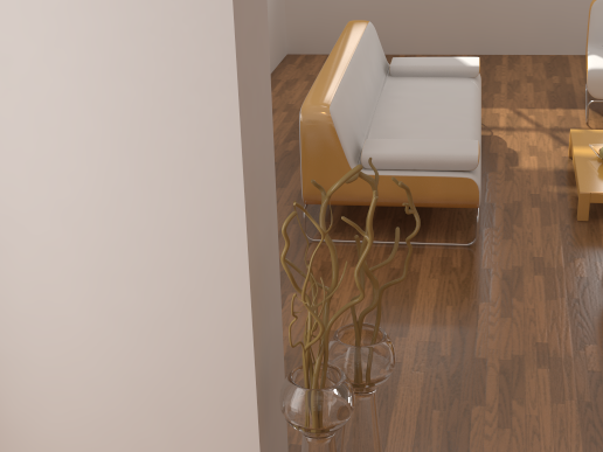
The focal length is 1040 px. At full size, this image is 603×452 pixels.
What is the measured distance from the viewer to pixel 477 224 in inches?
188

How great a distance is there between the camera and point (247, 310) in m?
2.65

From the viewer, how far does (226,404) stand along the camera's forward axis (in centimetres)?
277

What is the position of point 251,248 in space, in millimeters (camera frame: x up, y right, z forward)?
(-57, -126, 2623)

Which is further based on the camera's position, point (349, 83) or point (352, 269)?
point (349, 83)

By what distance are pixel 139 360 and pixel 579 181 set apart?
3015 mm

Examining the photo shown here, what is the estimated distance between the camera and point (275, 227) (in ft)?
9.50

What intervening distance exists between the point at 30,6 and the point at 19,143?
35 cm

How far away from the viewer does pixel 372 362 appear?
2870 millimetres

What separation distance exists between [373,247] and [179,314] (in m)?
2.26

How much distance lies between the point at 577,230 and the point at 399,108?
1243 mm

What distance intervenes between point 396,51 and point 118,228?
19.8ft

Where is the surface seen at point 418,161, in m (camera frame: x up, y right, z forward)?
(0.29, 0.53, 4.74)

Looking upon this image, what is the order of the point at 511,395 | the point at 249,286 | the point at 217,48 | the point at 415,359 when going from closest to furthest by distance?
1. the point at 217,48
2. the point at 249,286
3. the point at 511,395
4. the point at 415,359

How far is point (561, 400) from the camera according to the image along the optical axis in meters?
3.59

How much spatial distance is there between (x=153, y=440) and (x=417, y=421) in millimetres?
1024

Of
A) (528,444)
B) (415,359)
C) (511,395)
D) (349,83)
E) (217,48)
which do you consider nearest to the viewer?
(217,48)

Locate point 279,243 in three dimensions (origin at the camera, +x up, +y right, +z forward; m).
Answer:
(-0.08, -0.10, 4.93)

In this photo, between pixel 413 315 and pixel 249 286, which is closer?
pixel 249 286

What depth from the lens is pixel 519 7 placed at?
317 inches

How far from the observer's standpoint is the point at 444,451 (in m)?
3.32

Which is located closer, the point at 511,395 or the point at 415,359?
the point at 511,395

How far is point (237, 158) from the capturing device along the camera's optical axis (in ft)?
8.17
